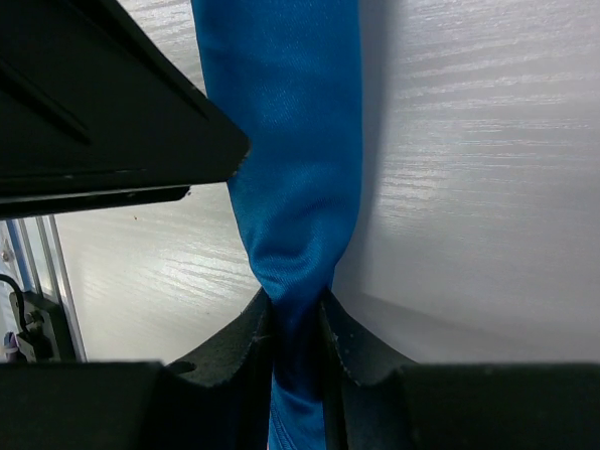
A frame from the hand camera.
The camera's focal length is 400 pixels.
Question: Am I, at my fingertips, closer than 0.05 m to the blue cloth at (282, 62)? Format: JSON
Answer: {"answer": false}

